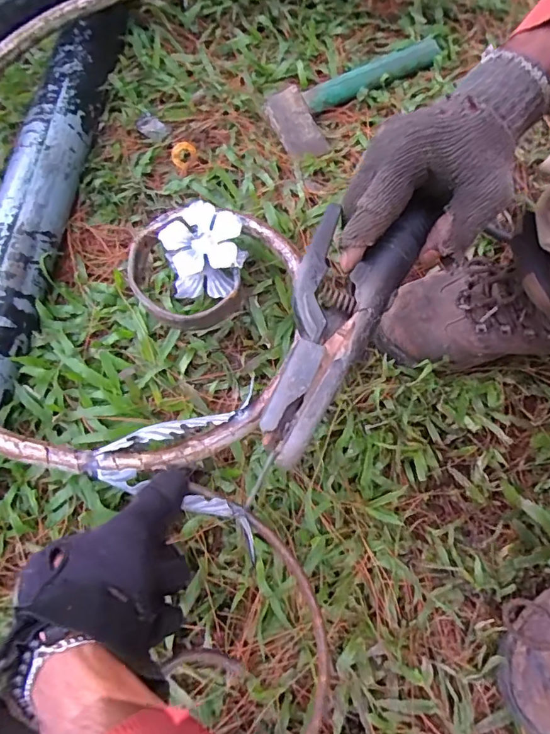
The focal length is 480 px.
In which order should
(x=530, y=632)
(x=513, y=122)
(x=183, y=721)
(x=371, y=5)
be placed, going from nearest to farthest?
1. (x=183, y=721)
2. (x=513, y=122)
3. (x=530, y=632)
4. (x=371, y=5)

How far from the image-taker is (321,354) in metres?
0.31

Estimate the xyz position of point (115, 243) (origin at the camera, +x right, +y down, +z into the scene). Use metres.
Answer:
(-0.191, -0.148, 0.574)

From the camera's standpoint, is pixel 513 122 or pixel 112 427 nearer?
pixel 513 122

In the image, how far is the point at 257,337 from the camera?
526 millimetres

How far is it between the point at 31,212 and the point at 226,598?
1.494ft

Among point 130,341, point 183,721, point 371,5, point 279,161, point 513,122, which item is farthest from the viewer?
point 371,5

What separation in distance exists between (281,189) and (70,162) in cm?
25.5

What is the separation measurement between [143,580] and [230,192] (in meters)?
0.47

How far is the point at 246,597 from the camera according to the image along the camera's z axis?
0.44m

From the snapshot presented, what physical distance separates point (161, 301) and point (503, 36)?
0.63 metres

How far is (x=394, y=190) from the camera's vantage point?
31.6cm

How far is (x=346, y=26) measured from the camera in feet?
2.28

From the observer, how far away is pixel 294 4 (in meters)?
0.69

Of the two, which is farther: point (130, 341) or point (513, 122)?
point (130, 341)

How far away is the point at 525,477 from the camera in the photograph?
48.6cm

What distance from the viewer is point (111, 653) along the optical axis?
0.23 meters

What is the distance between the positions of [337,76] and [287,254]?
344 mm

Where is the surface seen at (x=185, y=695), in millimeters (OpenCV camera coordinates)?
(-73, 269, 392)

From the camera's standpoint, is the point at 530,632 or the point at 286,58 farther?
the point at 286,58

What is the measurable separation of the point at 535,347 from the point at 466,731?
34.7 centimetres

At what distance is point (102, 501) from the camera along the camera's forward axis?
0.46 meters

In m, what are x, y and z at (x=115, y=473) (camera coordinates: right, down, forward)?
(-0.127, 0.085, 0.383)
